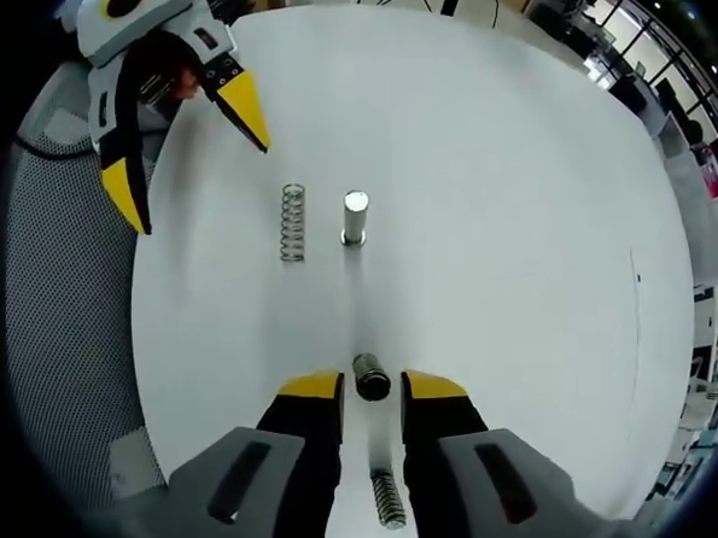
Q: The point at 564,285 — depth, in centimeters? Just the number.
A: 18
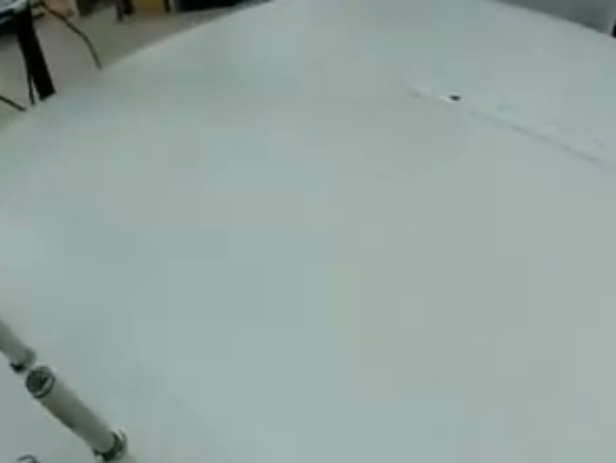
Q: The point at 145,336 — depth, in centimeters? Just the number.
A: 21
